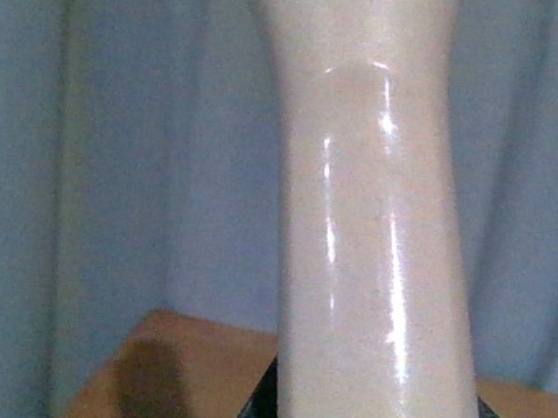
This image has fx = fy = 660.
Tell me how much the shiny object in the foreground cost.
The photo can't show what it cost, so I can't tell.
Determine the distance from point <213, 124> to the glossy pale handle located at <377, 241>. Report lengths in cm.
They're about 57.5 centimeters apart.
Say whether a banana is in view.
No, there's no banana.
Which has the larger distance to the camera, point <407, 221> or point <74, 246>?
Point <74, 246> is the more distant one.
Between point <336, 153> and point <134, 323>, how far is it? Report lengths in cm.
Around 67.4 centimeters.
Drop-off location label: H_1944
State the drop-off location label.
H_1944
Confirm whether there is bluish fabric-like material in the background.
Yes, there is.
